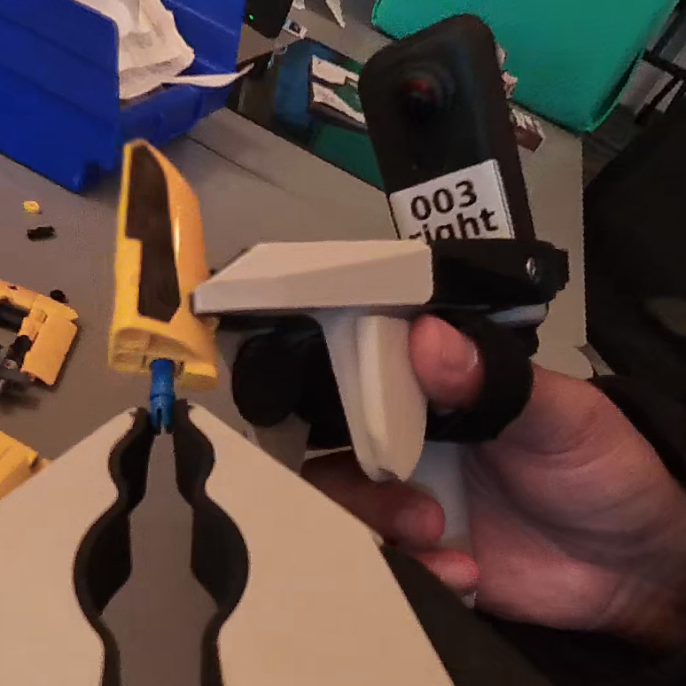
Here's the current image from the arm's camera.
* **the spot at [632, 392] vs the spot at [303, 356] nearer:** The spot at [303, 356].
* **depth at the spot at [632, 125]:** 537.1 cm.
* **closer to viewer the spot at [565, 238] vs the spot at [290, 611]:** The spot at [290, 611].
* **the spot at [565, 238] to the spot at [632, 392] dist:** 57.4 cm.
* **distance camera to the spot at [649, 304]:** 87.7 cm.
